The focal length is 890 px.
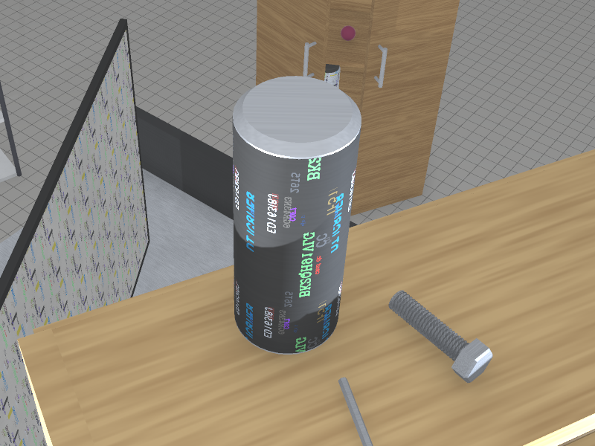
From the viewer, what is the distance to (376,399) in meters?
0.422

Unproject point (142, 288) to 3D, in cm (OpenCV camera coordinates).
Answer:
(-23.9, 10.1, 136.2)

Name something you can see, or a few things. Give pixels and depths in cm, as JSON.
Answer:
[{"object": "bolt", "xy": [443, 337], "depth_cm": 43.4}]

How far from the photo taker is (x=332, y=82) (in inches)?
104.26

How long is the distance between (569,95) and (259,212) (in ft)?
9.881

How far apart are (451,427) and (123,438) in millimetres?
151

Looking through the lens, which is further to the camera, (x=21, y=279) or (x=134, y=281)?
(x=134, y=281)

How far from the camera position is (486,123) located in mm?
3041

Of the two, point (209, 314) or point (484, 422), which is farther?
point (209, 314)

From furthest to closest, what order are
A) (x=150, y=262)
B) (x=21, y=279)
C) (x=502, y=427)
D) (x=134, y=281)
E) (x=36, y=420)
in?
(x=150, y=262), (x=134, y=281), (x=36, y=420), (x=21, y=279), (x=502, y=427)

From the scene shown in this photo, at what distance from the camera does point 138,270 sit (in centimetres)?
120.8

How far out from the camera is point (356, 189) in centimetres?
260.7

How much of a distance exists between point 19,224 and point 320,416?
2.330 meters

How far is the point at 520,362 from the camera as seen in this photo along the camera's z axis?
44.1 centimetres

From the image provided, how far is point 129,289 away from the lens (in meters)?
1.166

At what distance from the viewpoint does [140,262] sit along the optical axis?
121.3 cm

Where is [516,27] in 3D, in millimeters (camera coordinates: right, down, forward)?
(865, -774, 3496)

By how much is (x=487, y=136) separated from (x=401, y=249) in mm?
2580
